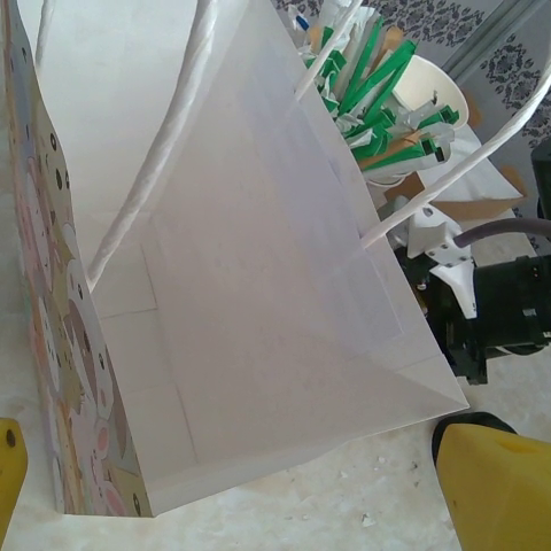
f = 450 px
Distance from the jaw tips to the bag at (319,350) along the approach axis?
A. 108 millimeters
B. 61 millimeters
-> A.
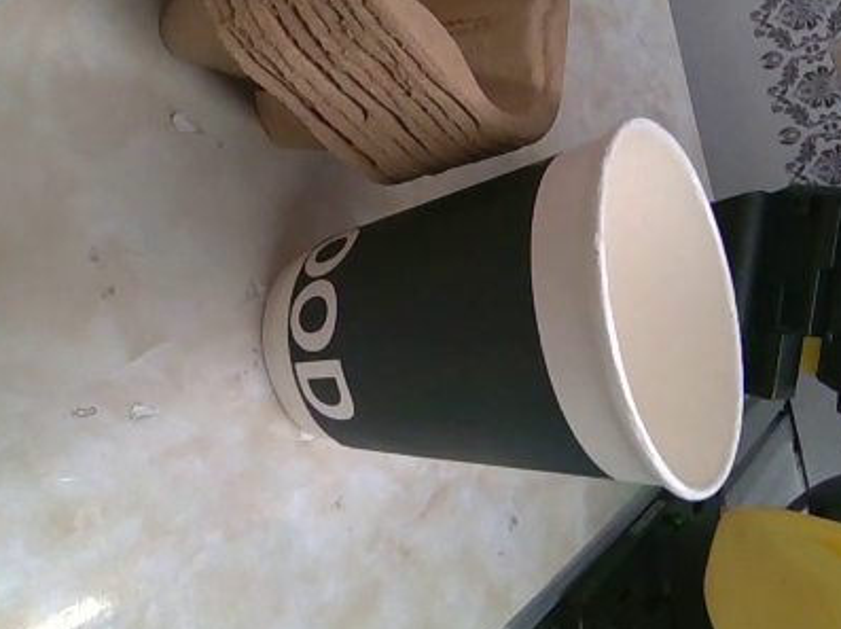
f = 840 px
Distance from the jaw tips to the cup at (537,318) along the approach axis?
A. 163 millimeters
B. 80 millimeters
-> B.
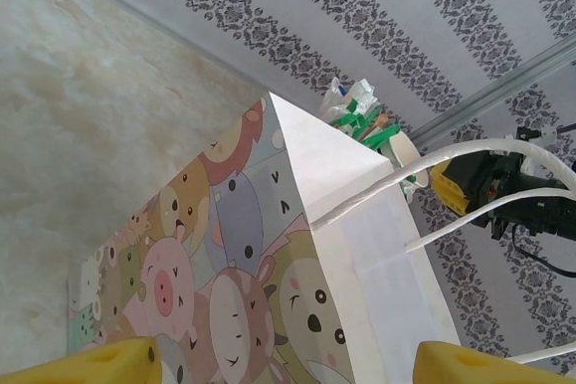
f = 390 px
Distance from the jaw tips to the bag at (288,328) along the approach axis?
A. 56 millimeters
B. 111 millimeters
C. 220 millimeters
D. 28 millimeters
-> A.
